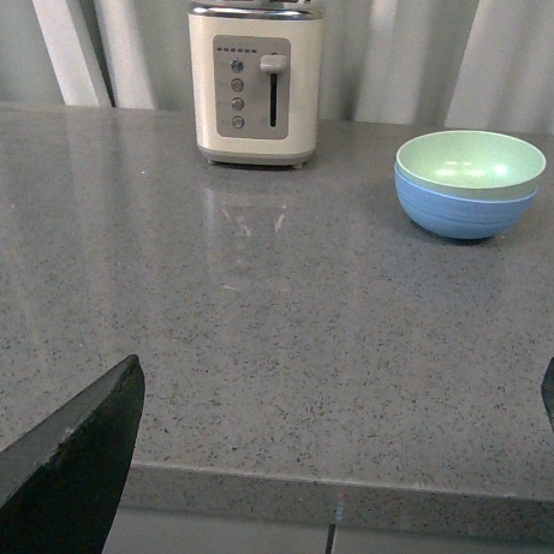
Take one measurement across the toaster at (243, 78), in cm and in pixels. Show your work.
Actual span ≈ 14.0 cm
Opposite edges: (192, 76), (317, 81)
Span in the image = √((317 − 192)² + (81 − 76)²) = 125 px
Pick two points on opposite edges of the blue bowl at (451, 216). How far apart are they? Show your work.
Actual span ≈ 10.7 cm
Opposite edges: (399, 200), (519, 216)
Span in the image = √((519 − 399)² + (216 − 200)²) = 121 px
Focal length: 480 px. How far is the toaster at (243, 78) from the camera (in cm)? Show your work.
Distance from the camera = focal length × actual span / span in the image = 480 × 14.0 / 125 = 53.8 cm
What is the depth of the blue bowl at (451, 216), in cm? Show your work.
Distance from the camera = focal length × actual span / span in the image = 480 × 10.7 / 121 = 42.4 cm
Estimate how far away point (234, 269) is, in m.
0.404
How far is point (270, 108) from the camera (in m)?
0.537
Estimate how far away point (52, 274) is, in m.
0.390
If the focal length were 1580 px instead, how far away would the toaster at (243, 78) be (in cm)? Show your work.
Distance from the camera = focal length × actual span / span in the image = 1580 × 14.0 / 125 = 177.0 cm
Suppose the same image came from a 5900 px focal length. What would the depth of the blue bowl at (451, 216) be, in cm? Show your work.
Distance from the camera = focal length × actual span / span in the image = 5900 × 10.7 / 121 = 521.7 cm
